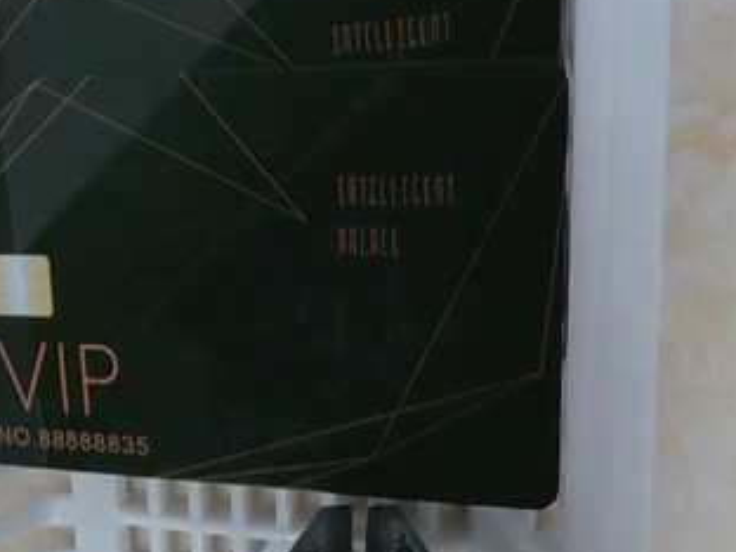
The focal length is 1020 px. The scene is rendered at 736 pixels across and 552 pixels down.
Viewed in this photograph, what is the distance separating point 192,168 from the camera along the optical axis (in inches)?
5.23

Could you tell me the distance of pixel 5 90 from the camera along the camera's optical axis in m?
0.140

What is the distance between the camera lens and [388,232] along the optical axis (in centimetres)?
12.6

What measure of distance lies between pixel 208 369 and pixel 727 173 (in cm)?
7.3

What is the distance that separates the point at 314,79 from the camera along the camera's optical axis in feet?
0.416

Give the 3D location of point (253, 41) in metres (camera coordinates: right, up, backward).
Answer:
(-0.014, 0.028, -0.129)

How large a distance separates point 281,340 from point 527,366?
32mm

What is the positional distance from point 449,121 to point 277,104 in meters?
0.022

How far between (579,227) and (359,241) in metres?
0.033

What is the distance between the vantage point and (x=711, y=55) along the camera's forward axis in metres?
0.135

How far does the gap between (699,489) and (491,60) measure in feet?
0.218

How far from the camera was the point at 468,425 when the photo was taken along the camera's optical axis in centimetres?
12.6

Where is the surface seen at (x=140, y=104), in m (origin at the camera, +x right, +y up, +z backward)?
(-0.029, 0.022, -0.135)

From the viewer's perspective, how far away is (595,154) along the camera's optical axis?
10.1cm

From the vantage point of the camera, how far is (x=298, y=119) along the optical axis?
12.8 centimetres

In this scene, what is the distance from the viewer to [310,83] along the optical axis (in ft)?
0.417

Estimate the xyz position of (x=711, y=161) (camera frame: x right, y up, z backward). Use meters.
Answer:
(0.046, 0.015, -0.136)

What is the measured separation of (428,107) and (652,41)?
0.031 meters
